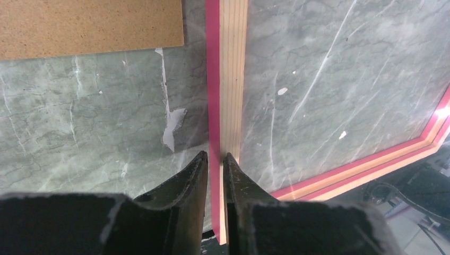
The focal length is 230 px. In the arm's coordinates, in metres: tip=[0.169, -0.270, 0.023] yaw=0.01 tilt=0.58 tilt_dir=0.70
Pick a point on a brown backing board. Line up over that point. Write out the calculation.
Brown backing board: pixel (91, 27)
Spot straight below the gripper: (207, 145)
Gap right in the image ≈ -0.052 m
Gap up in the image ≈ 0.078 m
Image right, in the arm's axes = (cos(yaw), sin(yaw)) = (cos(0.01), sin(0.01)) = (1.000, 0.010)
Image up, in the arm's axes = (-sin(yaw), cos(yaw)) = (-0.010, 1.000)
Move = gap right * image right + gap up * image up = -0.052 * (1.000, 0.010) + 0.078 * (-0.010, 1.000) = (-0.053, 0.077) m
New position = tip + move = (0.169, -0.270) + (-0.053, 0.077) = (0.116, -0.193) m
Distance to move = sqrt((-0.053)^2 + 0.077^2) = 0.093 m
Lined up before moving (within 0.02 m)? 0.093 >= 0.02, so no
